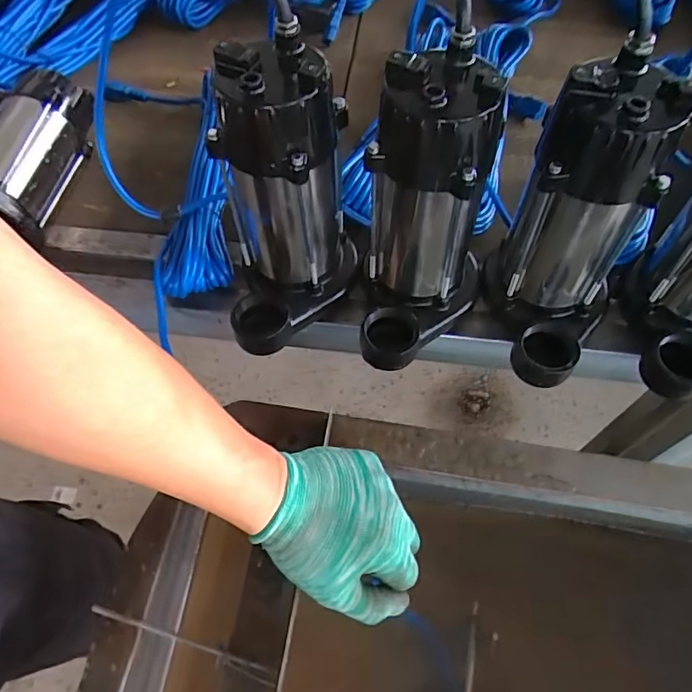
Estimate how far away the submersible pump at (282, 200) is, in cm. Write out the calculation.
Edges: (277, 0), (299, 331)
Actual span ≈ 28.7 cm
Span in pixels = √((299 - 277)² + (331 - 0)²) = 332 px
Focal length ≈ 530 px
Distance from the camera = focal length · actual span / span in pixels = 530 · 28.7 / 332 = 45.8 cm
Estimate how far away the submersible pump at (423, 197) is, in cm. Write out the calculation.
Edges: (455, 29), (402, 369)
Actual span ≈ 29.0 cm
Span in pixels = √((455 - 402)² + (369 - 29)²) = 344 px
Distance from the camera = focal length · actual span / span in pixels = 530 · 29.0 / 344 = 44.7 cm
